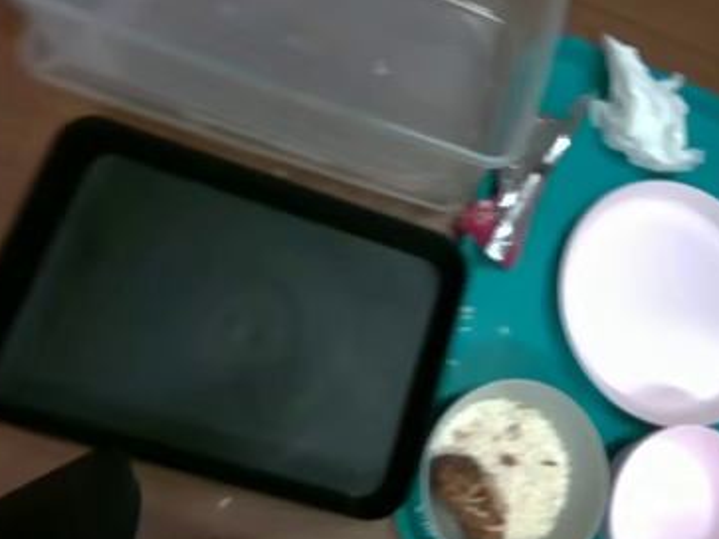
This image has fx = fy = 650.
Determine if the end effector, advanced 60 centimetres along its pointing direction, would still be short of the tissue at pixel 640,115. nope
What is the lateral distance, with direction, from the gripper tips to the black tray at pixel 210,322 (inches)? left 6.0 inches
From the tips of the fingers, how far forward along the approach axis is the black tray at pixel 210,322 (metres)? about 0.281 metres
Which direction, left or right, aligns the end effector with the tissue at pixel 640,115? right
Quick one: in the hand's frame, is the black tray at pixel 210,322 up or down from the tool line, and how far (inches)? down 5.8 inches
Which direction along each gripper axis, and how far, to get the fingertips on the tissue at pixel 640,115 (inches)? right 5.8 inches, down 1.9 inches, forward 16.4 inches
